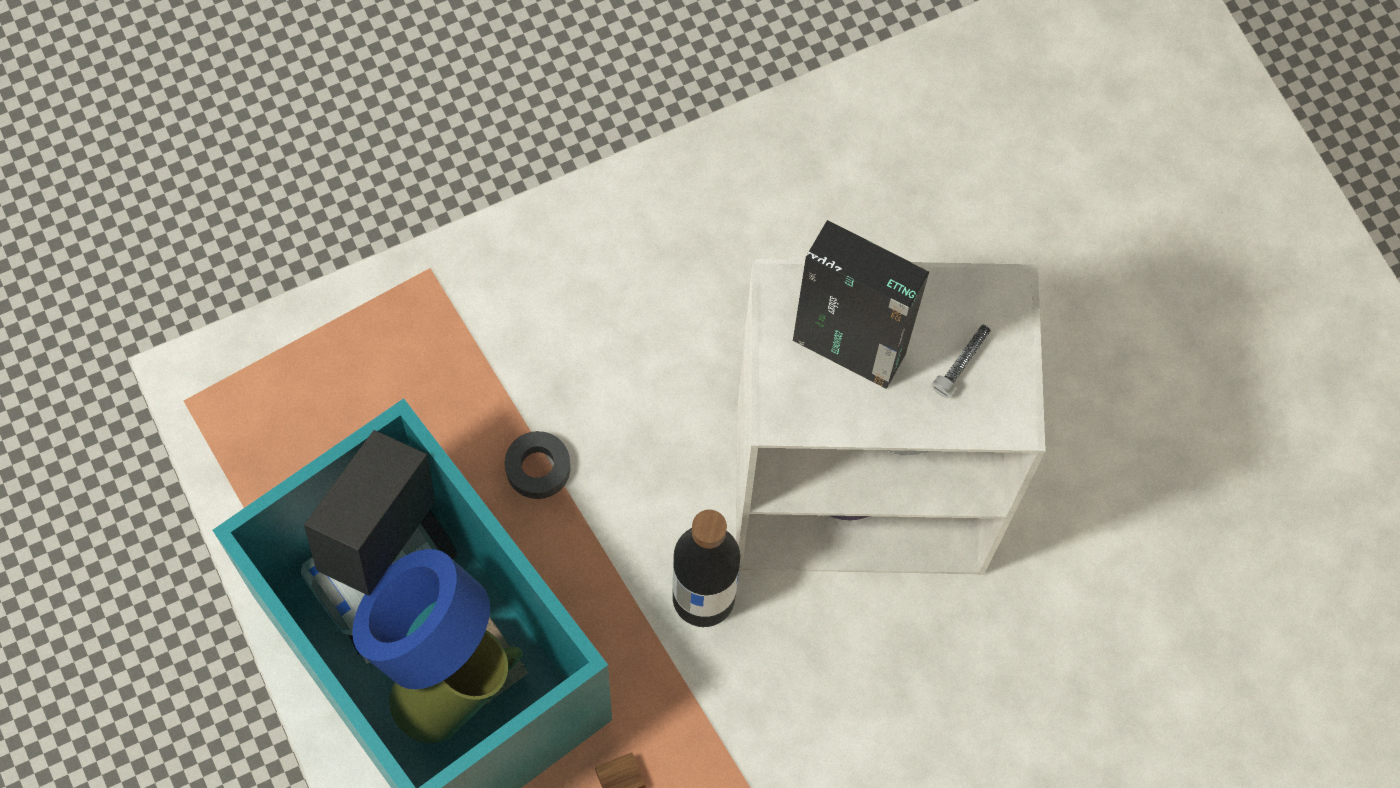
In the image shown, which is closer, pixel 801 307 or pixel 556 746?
pixel 801 307

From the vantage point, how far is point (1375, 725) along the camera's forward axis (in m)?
2.170

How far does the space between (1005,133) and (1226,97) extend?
0.774ft

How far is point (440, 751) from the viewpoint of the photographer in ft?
7.016

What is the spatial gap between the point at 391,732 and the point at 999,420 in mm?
661

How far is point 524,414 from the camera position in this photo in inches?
88.99

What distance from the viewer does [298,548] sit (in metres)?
2.126

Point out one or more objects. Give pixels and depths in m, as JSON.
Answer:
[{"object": "bolt", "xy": [962, 361], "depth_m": 1.878}]

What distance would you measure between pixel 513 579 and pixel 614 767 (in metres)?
0.211

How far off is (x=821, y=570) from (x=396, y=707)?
1.416 feet

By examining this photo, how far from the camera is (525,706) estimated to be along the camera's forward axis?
2.154m

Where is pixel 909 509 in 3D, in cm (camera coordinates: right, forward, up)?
(18.5, 203.8, -10.2)

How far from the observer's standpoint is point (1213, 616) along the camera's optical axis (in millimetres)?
2204

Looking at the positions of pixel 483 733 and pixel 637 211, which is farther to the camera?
pixel 637 211

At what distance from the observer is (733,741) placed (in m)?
2.153

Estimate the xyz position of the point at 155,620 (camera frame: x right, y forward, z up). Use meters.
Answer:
(-0.663, 2.815, -0.276)

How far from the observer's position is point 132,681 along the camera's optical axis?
2.788 m
